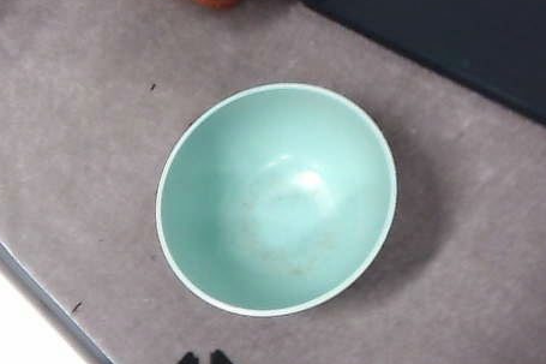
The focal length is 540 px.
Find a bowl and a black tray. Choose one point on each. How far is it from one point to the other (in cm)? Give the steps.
Bowl: at (276, 200), depth ≈ 31.9 cm
Black tray: at (480, 25), depth ≈ 30.3 cm
Difference in the image plane ≈ 14.6 cm
Depth difference = 31.9 - 30.3 = 1.6 cm
Distance = √(difference in the image plane² + depth difference²) = √(14.6² + 1.6²) = 14.7 cm
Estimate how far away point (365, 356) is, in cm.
28.3
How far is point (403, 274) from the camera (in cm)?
28.7
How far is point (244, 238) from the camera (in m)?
0.318
